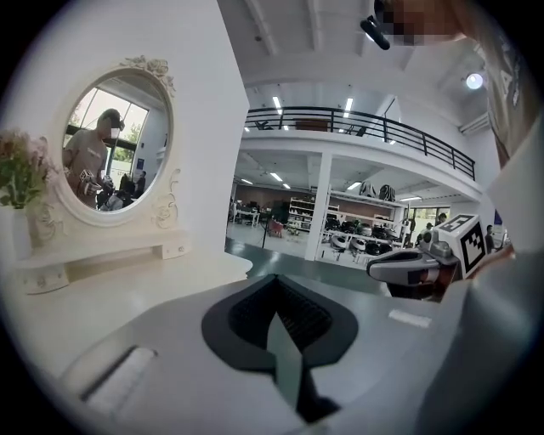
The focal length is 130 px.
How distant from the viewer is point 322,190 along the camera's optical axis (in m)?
2.624

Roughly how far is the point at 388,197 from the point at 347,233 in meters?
1.258

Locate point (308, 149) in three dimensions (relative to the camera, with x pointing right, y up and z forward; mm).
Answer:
(779, 1495, 2663)

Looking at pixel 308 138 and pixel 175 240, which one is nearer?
pixel 175 240

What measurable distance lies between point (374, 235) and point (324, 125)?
291.8 centimetres

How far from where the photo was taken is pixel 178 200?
1.889 feet

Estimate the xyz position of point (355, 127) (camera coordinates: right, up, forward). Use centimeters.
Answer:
(213.1, 229.3, 260.5)

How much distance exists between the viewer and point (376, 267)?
14.5 centimetres

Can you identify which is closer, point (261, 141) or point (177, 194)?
point (177, 194)

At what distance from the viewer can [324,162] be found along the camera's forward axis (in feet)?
8.465

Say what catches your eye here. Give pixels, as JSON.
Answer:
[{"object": "tabletop", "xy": [110, 289]}]

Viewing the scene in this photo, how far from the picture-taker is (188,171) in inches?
23.85

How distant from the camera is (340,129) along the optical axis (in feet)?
8.829

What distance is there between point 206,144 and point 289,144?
8.315 feet

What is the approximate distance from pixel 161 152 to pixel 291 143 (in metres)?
2.849

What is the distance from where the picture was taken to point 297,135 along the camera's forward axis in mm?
2640

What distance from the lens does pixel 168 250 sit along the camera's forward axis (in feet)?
1.472

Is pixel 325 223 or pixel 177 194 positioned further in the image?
pixel 325 223
